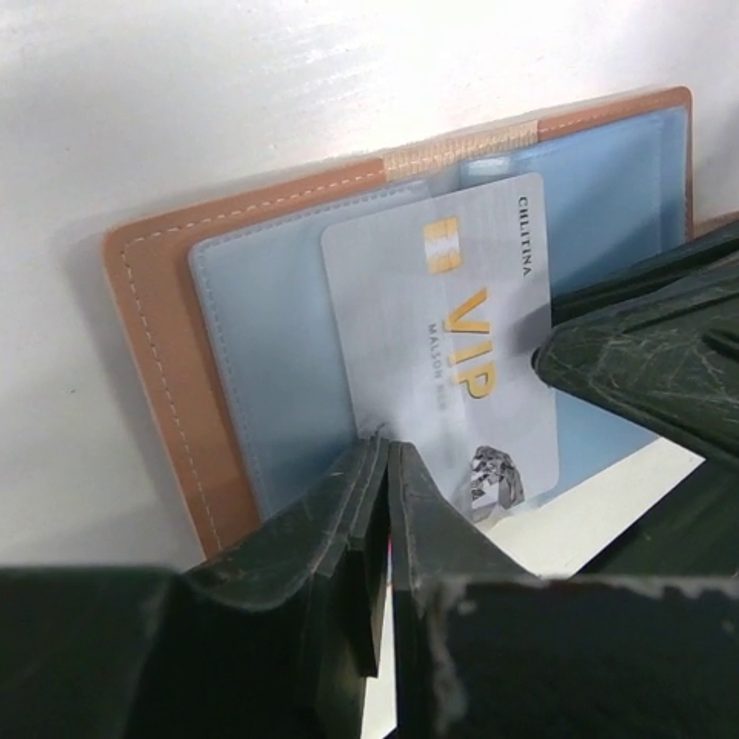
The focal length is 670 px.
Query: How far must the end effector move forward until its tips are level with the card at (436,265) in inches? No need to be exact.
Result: 1 in
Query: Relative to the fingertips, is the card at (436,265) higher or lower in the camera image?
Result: Higher
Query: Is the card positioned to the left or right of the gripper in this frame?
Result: Right
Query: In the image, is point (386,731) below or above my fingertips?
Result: Below
